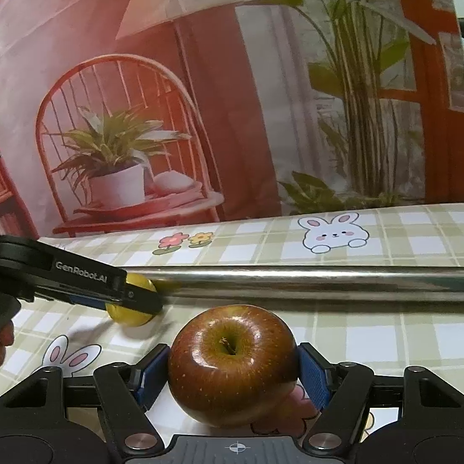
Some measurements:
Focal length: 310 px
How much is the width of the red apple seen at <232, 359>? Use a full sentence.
The width across the red apple seen at <232, 359> works out to 5.5 centimeters.

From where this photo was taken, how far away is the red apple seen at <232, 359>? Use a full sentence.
Measured from the camera, the red apple seen at <232, 359> is 12.3 centimeters away.

